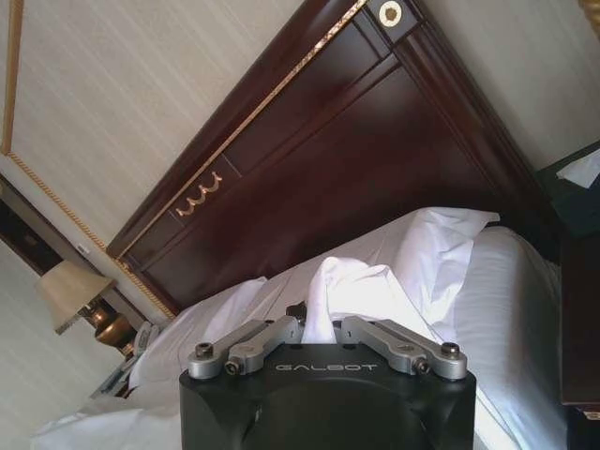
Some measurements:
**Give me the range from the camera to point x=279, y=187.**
approximately 114.1 cm

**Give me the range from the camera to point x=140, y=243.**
approximately 182.3 cm

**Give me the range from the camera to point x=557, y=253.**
approximately 81.6 cm

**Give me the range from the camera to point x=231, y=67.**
approximately 102.1 cm

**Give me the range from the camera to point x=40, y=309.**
approximately 318.4 cm

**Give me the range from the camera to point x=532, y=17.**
approximately 67.0 cm

